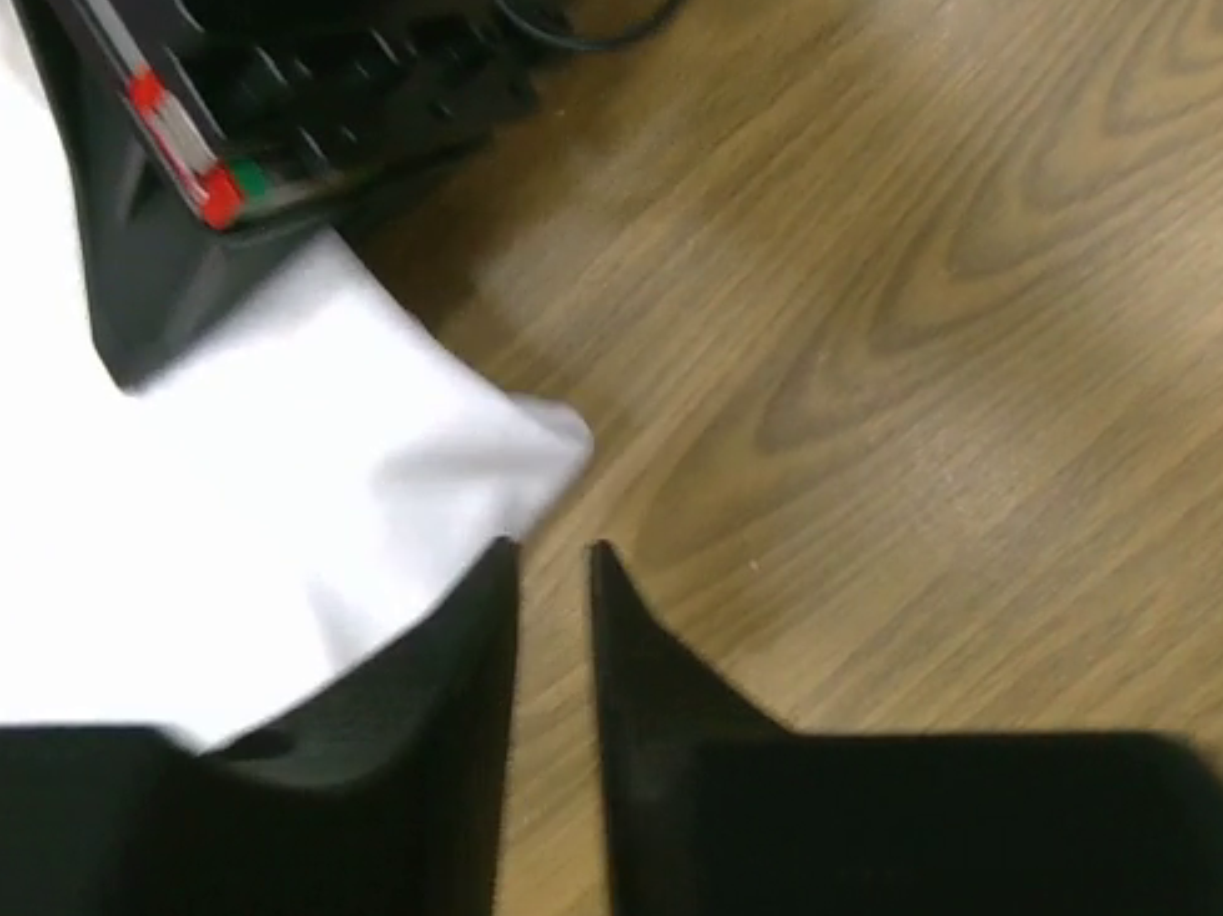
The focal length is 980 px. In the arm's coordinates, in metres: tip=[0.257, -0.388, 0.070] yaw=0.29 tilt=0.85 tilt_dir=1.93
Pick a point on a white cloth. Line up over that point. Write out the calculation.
White cloth: at (26, 542)
Going straight down, the gripper lands at: (580, 524)
Gap right in the image ≈ -0.113 m
Gap up in the image ≈ -0.003 m
Image right, in the arm's axes = (cos(yaw), sin(yaw)) = (cos(0.29), sin(0.29)) = (0.958, 0.286)
Image up, in the arm's axes = (-sin(yaw), cos(yaw)) = (-0.286, 0.958)
Move = gap right * image right + gap up * image up = -0.113 * (0.958, 0.286) + (-0.003) * (-0.286, 0.958) = (-0.107, -0.035) m
New position = tip + move = (0.257, -0.388) + (-0.107, -0.035) = (0.150, -0.423) m
Length of the move = sqrt((-0.107)^2 + (-0.035)^2) = 0.113 m
Lined up already (within 0.02 m)? 0.113 >= 0.02, so no
